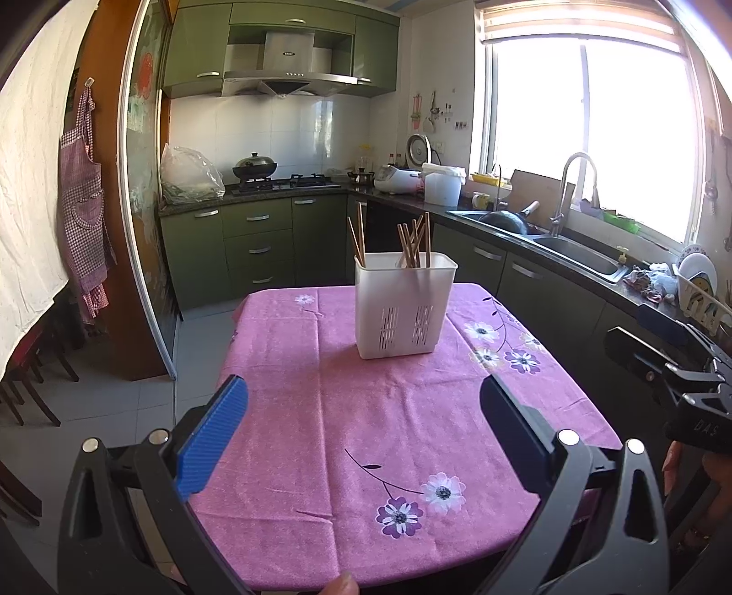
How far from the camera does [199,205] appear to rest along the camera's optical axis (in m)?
1.413

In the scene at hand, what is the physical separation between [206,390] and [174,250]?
0.890 meters

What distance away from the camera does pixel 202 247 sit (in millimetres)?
1548

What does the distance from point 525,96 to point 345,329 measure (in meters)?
1.727

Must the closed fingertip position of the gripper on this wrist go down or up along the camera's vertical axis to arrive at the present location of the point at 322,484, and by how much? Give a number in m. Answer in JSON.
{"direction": "down", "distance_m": 0.163}

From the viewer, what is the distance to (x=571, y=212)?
1.047 metres

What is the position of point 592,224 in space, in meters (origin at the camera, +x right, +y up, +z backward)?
(1.086, 0.360, -0.963)

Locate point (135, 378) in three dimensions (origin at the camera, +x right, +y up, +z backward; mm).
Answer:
(-1271, -436, -1147)

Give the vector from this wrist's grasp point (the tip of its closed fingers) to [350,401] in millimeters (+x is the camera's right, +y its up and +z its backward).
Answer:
(-16, -102, -233)

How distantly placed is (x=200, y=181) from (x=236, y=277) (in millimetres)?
689

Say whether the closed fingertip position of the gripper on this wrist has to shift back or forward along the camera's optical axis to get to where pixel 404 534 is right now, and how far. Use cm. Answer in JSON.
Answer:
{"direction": "forward", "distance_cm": 7.2}

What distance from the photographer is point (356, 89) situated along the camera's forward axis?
1794 millimetres

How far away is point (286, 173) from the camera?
209.0cm

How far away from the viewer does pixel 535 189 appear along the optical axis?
1176 millimetres

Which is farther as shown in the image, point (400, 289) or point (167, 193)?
point (167, 193)

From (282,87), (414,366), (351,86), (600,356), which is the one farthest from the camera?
(351,86)

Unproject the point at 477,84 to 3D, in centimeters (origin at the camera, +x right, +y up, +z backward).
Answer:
(72.9, 136.5, -128.3)

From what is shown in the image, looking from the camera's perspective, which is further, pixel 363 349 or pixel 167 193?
pixel 167 193

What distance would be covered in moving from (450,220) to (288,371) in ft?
3.127

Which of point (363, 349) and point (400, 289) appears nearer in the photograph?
point (400, 289)

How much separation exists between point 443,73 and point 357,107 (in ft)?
2.958

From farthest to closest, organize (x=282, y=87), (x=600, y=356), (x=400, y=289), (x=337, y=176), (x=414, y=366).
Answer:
(x=337, y=176)
(x=282, y=87)
(x=600, y=356)
(x=414, y=366)
(x=400, y=289)

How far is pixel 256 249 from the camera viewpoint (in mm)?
1746

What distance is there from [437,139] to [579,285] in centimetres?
150.8

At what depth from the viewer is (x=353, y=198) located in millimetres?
1789

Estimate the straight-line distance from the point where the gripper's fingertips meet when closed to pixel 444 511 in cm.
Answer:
22.5

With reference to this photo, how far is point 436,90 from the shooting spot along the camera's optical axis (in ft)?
5.081
